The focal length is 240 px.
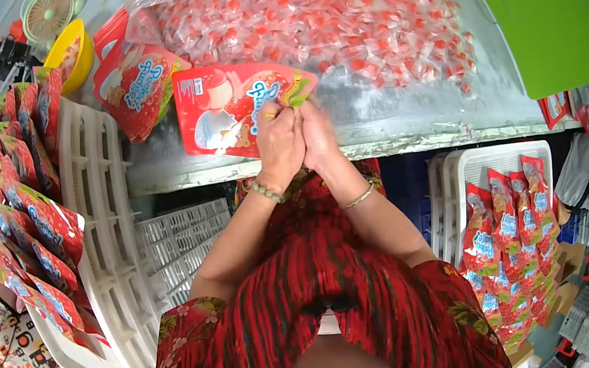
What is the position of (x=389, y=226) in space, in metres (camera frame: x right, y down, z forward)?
(0.123, 0.055, 0.287)

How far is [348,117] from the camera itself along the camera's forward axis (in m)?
0.386

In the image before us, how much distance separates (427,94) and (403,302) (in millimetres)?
373

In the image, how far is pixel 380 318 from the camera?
0.163 metres

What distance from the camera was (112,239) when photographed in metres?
0.308

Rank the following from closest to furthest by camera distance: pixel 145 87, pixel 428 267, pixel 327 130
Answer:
pixel 428 267
pixel 327 130
pixel 145 87

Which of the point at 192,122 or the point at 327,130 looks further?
the point at 192,122

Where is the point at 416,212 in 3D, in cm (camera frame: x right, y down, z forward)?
(36.9, 8.8, 64.8)

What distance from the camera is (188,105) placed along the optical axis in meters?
0.324

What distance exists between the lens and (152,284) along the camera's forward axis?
16.67 inches

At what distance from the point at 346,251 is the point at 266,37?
1.179 feet

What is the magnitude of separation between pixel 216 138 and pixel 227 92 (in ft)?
0.281

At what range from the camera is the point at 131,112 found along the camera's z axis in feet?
1.137

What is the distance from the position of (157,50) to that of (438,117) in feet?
1.757

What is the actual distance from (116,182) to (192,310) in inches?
11.02

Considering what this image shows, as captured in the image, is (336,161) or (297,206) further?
(297,206)

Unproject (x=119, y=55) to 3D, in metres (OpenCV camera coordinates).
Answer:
(-0.359, -0.268, 0.339)

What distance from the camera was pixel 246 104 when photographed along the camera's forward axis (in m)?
0.353

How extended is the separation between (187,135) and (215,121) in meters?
0.056

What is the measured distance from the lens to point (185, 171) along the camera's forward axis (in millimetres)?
402

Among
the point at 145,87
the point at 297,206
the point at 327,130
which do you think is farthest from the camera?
the point at 297,206

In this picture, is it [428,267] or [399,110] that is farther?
[399,110]

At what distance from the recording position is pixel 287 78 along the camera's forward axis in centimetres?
31.6
